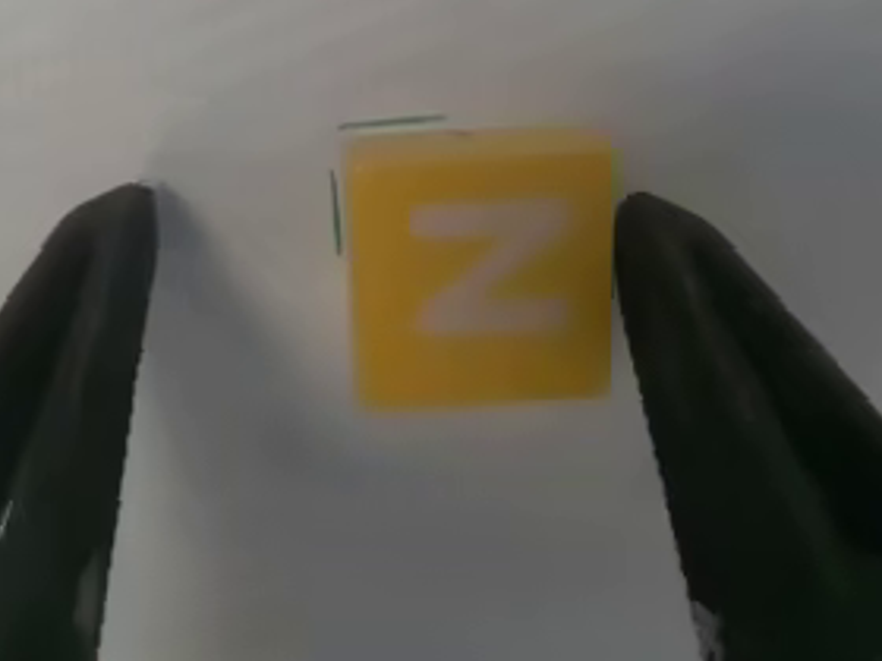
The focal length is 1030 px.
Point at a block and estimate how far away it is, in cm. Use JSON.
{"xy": [480, 209], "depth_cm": 11.2}
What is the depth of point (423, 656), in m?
0.15
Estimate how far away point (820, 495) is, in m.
0.09
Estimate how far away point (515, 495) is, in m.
0.14
